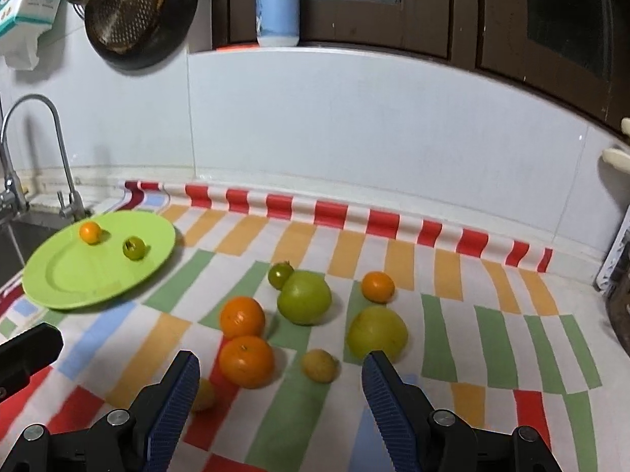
<question>Would shoving the green plate seen at (73, 285) leftward bring it closer to the middle of the picture?
A) yes
B) no</question>
<answer>B)</answer>
<question>To bring the tiny orange fruit seen at (90, 232) to the middle of the view, should the viewport pan left or right?
A) left
B) right</question>
<answer>A)</answer>
<question>So that the arms' paths don't cross, which object should the right-hand arm in the image handle, the tiny orange fruit seen at (90, 232) or the small yellow fruit seen at (320, 365)?
A) the small yellow fruit
B) the tiny orange fruit</question>
<answer>A)</answer>
